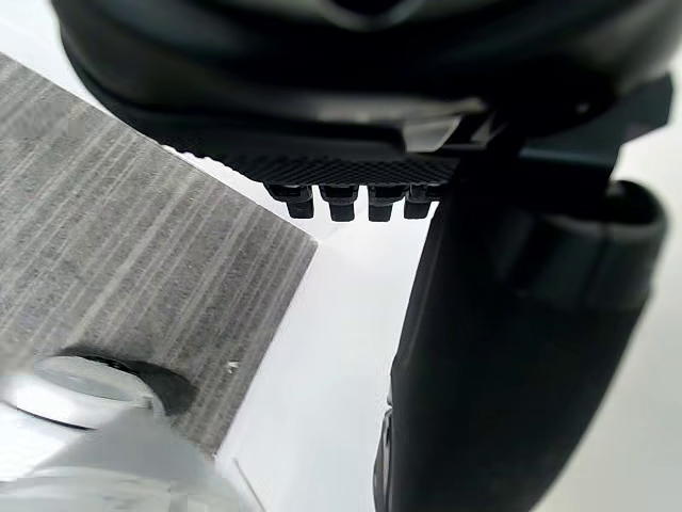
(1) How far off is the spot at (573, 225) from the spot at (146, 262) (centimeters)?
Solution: My estimate is 64.5 cm.
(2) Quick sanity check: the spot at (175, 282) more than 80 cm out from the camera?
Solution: no
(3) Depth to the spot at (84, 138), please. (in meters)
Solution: About 0.555 m from the camera.
